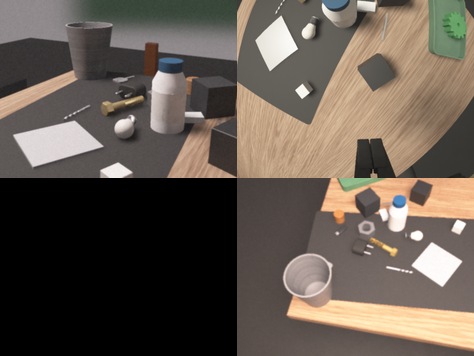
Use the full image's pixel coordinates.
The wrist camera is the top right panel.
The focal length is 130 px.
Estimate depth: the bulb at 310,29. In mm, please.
187 mm, roughly.

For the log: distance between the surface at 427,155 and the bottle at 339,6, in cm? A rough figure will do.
The distance is about 207 cm.

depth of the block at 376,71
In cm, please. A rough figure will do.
19 cm or so.

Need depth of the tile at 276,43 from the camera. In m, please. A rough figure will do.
The camera is 0.21 m from the tile at 276,43.

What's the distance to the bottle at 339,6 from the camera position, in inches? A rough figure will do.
Somewhere near 5 in.

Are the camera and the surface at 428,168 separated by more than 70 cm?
yep

